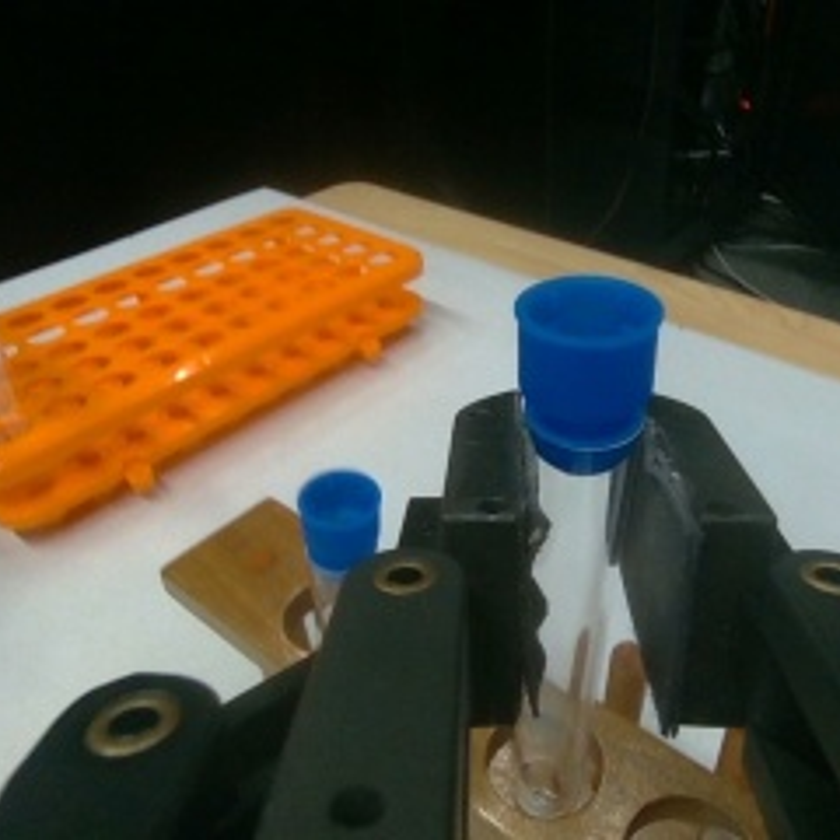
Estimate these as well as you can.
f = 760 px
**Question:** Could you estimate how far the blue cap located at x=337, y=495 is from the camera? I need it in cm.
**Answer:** Roughly 15.2 centimetres from the viewpoint.

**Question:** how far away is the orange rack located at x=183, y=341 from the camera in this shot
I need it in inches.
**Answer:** It's roughly 13.9 inches from the lens.

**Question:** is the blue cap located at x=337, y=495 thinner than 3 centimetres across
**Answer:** Yep.

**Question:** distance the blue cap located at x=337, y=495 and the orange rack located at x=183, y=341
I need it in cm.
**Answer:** Around 23.7 centimetres, point to point.

